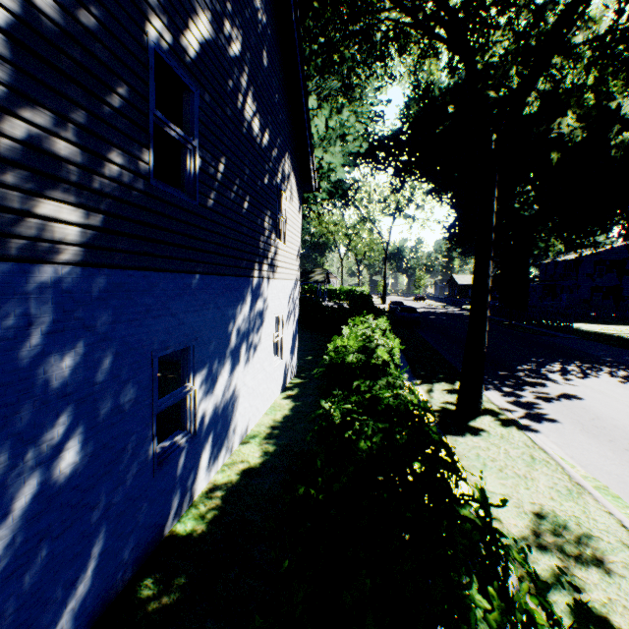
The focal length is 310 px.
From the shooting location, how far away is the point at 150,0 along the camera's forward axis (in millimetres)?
3420

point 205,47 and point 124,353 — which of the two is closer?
point 124,353

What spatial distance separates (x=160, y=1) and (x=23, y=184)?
9.66 ft

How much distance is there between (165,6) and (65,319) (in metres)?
3.79

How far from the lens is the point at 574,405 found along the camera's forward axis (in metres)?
9.69

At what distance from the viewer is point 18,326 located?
7.50 feet

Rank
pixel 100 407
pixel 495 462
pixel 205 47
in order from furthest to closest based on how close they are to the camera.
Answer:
pixel 495 462 → pixel 205 47 → pixel 100 407

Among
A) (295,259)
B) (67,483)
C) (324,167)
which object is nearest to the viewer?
(67,483)

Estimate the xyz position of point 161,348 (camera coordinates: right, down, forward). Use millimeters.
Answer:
(-1894, 420, 3898)

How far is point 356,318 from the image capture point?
992 centimetres

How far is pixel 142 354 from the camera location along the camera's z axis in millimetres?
3580

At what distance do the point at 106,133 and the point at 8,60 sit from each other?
82cm

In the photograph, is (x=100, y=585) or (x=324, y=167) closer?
(x=100, y=585)

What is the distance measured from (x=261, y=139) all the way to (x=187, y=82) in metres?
3.02

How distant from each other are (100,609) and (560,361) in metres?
19.3

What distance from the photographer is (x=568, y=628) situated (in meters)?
1.43

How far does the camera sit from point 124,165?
3.18m

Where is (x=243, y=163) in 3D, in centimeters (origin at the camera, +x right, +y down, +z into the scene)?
(-137, -291, 607)

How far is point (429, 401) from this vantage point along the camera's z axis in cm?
927

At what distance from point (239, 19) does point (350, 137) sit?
48.1 feet

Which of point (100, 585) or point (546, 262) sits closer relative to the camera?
point (100, 585)

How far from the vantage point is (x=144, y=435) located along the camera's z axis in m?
3.70

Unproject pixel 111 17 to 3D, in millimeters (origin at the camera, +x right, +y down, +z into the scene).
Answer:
(-1893, -2773, 2934)
